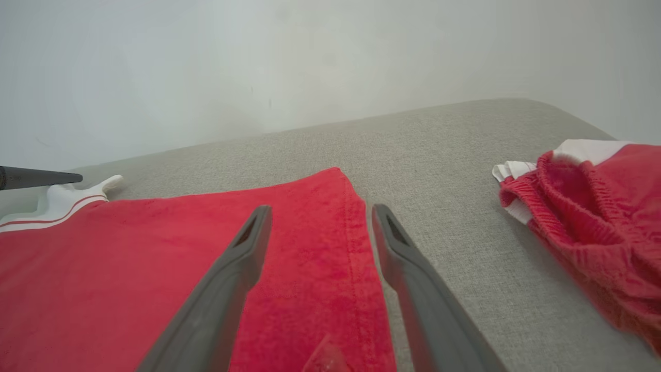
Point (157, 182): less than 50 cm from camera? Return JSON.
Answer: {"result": true}
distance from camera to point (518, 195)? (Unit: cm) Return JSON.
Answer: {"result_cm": 16.5}
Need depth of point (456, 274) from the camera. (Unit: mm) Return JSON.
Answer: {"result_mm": 160}
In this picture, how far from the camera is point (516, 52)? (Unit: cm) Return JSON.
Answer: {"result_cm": 46.6}
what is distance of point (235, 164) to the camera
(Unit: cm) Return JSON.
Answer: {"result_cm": 31.5}
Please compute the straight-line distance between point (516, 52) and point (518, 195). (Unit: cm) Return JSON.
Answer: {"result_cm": 45.8}
